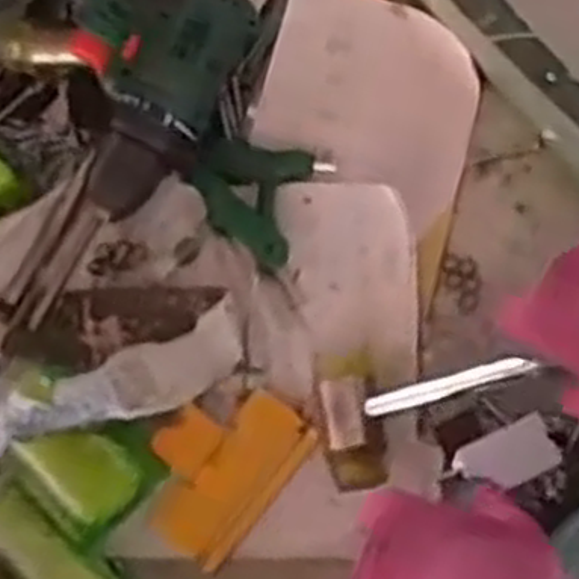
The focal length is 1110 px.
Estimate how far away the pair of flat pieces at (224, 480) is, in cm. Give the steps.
Opposite edges: (278, 396), (165, 541)
Actual span ≈ 10.3 cm
Span in pixels = √((278 - 165)² + (541 - 396)²) = 184 px
Depth = focal length · actual span / span in pixels = 1110 · 10.3 / 184 = 62.1 cm
